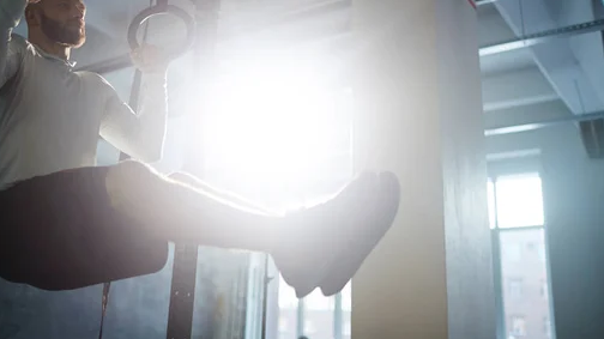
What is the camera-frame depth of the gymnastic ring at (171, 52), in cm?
199.8
